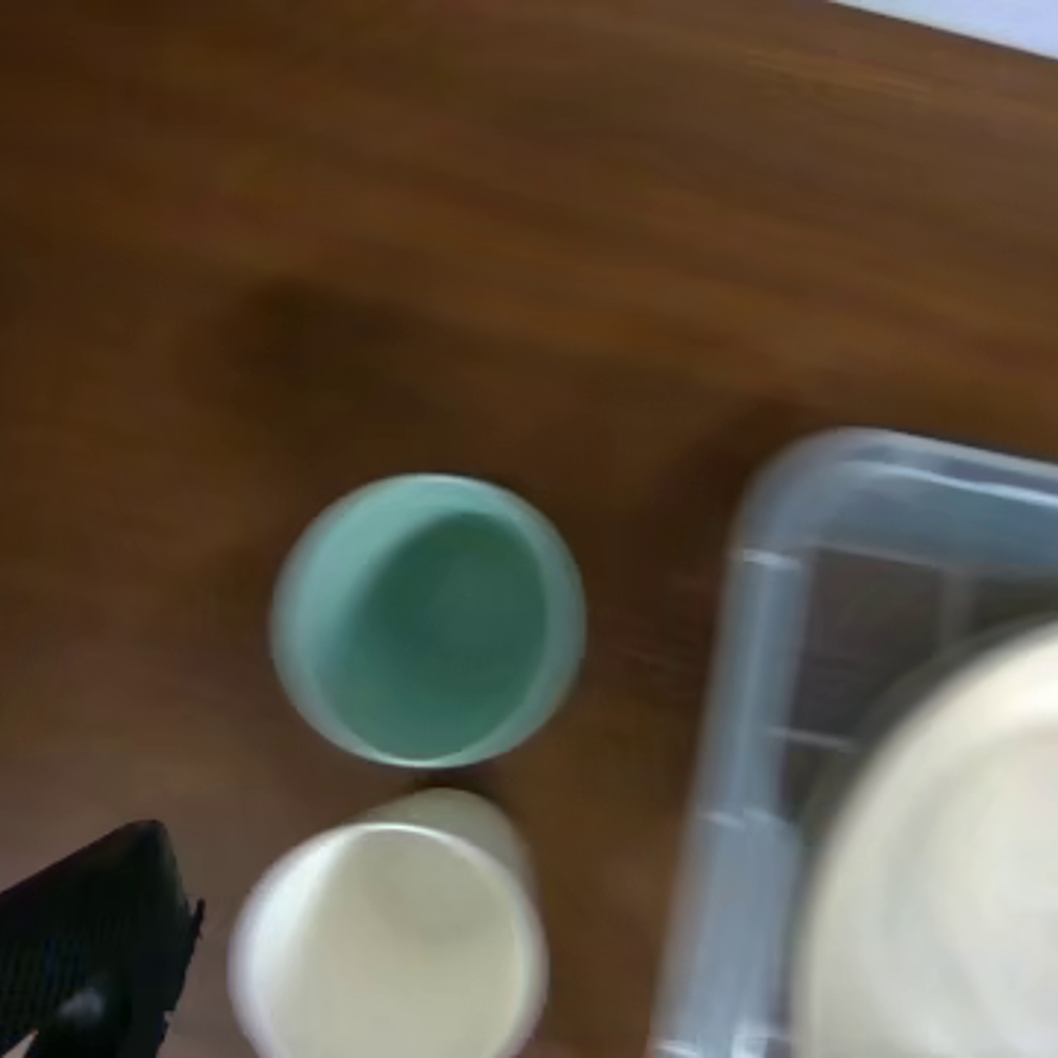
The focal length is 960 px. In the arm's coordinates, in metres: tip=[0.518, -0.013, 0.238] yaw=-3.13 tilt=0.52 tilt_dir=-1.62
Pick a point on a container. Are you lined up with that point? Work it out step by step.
Container: at (921, 542)
Going straight down, the gripper lands at: (625, 671)
Offset right in the image: about 0.106 m
Offset up in the image: about 0.048 m
Image right, in the arm's axes = (cos(yaw), sin(yaw)) = (cos(-3.13), sin(-3.13)) = (-1.000, -0.012)
Image up, in the arm's axes = (-sin(yaw), cos(yaw)) = (0.012, -1.000)
Move = offset right * image right + offset up * image up = 0.106 * (-1.000, -0.012) + 0.048 * (0.012, -1.000) = (-0.105, -0.049) m
Target = tip + move = (0.518, -0.013) + (-0.105, -0.049) = (0.413, -0.062) m
Length of the move = sqrt((-0.105)^2 + (-0.049)^2) = 0.116 m
Lined up (within 0.02 m)? 0.116 >= 0.02, so no
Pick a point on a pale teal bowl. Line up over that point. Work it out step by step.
Pale teal bowl: at (430, 601)
Going straight down, the gripper lands at: (625, 671)
Offset right in the image: about -0.069 m
Offset up in the image: about 0.025 m
Image right, in the arm's axes = (cos(yaw), sin(yaw)) = (cos(-3.13), sin(-3.13)) = (-1.000, -0.012)
Image up, in the arm's axes = (-sin(yaw), cos(yaw)) = (0.012, -1.000)
Move = offset right * image right + offset up * image up = -0.069 * (-1.000, -0.012) + 0.025 * (0.012, -1.000) = (0.069, -0.024) m
Target = tip + move = (0.518, -0.013) + (0.069, -0.024) = (0.587, -0.037) m
Length of the move = sqrt(0.069^2 + (-0.024)^2) = 0.073 m
Lined up before moving (within 0.02 m)? 0.073 >= 0.02, so no
